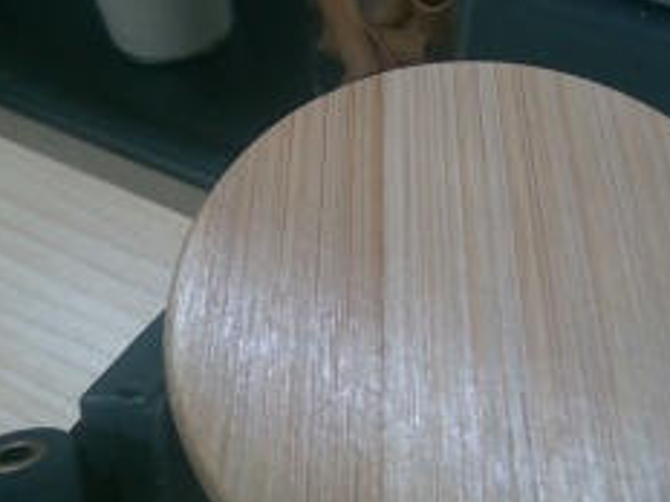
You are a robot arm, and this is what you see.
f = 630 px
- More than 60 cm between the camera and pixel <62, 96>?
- no
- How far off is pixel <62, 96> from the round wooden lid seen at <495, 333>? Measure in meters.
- 0.264 m
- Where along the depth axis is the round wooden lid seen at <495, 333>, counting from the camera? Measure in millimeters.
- 58 mm
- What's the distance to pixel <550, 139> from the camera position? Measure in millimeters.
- 69 mm
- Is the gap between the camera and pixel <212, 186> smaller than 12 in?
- yes
